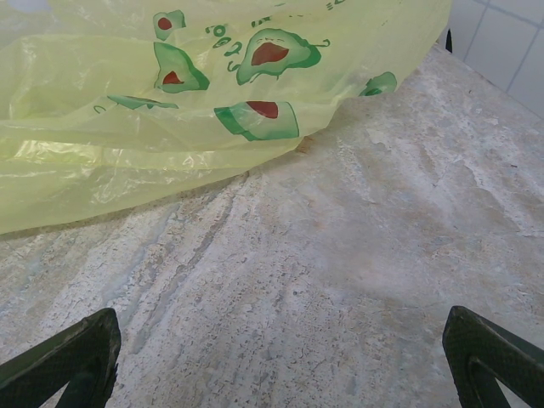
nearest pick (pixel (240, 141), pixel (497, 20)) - pixel (240, 141)
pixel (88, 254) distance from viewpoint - 6.6 inches
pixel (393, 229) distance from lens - 6.7 inches
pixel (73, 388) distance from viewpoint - 3.0 inches
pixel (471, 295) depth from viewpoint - 5.7 inches
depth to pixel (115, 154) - 6.3 inches
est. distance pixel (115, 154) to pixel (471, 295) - 6.9 inches
